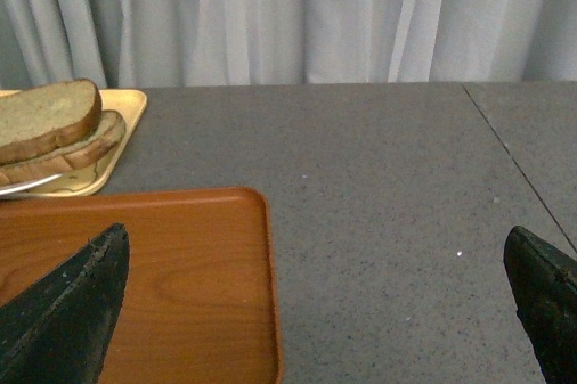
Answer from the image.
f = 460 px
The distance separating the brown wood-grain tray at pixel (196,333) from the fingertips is 28.3 centimetres.
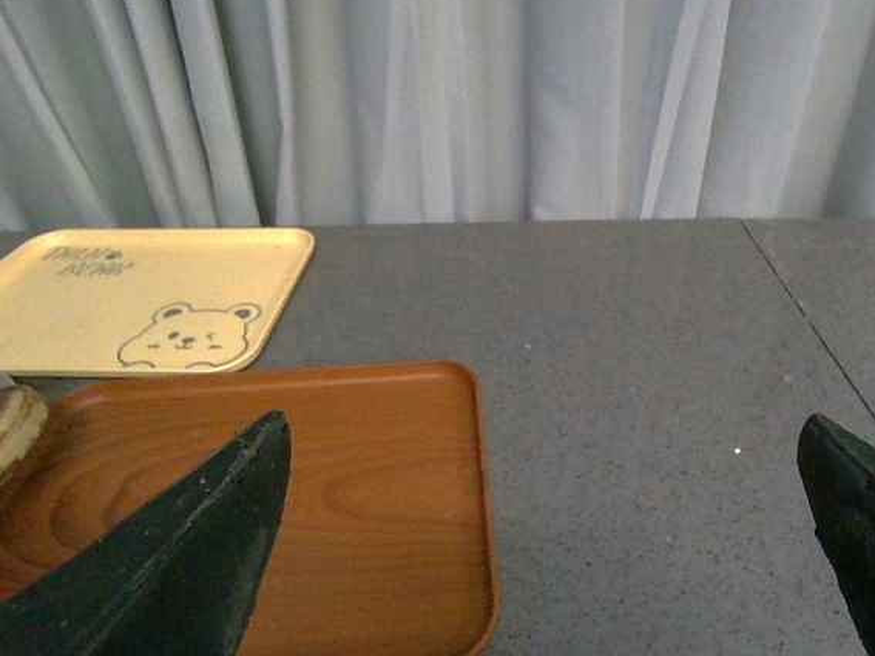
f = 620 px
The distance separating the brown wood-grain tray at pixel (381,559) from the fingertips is 28.4 centimetres.
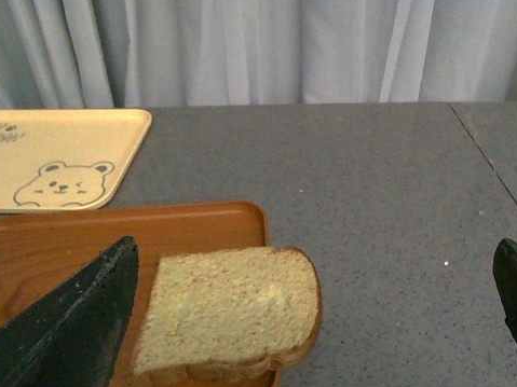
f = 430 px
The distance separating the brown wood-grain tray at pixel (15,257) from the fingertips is 42.6 centimetres.
